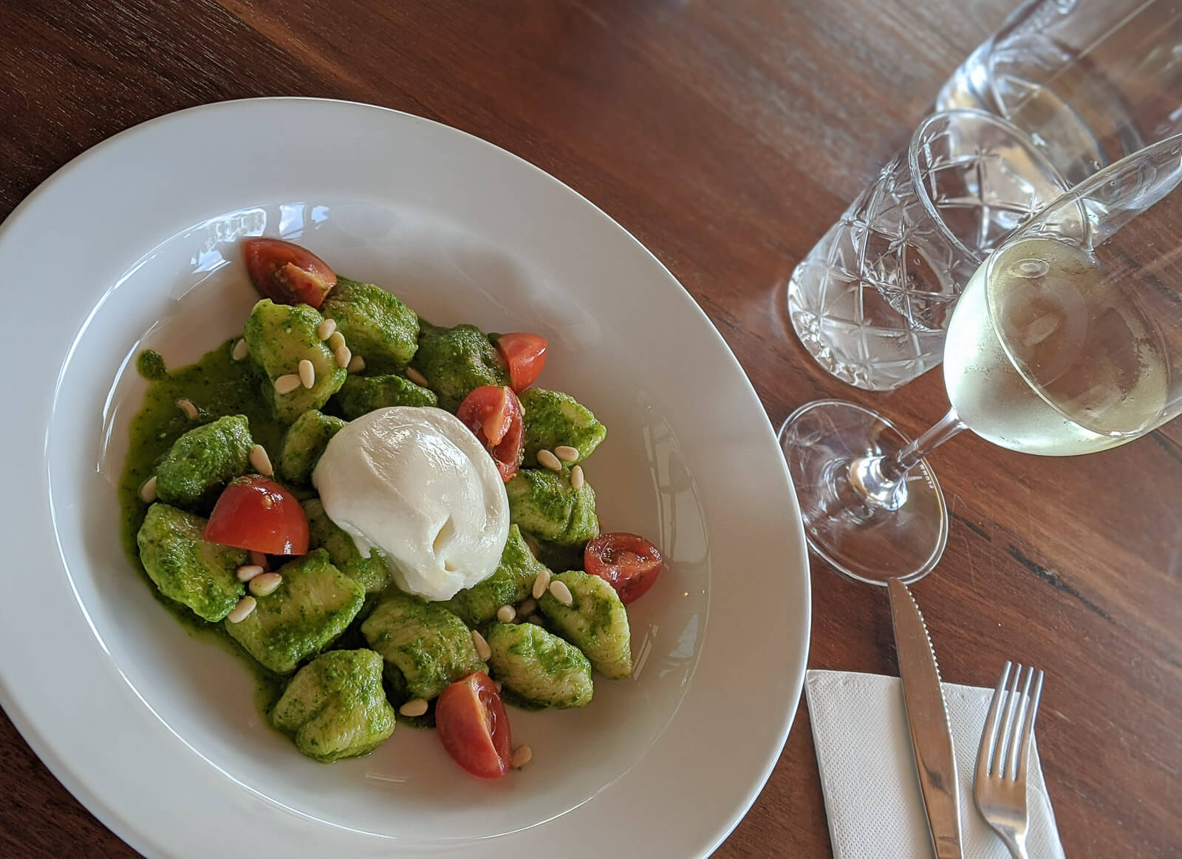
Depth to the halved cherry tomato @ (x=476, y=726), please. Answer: It's roughly 12.8 inches from the lens.
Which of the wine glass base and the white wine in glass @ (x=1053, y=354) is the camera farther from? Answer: The wine glass base.
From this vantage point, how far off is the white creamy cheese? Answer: Approximately 13.1 inches.
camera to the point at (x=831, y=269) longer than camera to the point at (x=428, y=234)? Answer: yes
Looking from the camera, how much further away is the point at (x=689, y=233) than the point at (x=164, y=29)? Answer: Estimated 3.1 inches.
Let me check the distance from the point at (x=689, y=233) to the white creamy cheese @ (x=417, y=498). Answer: Around 6.9 inches, point to point.
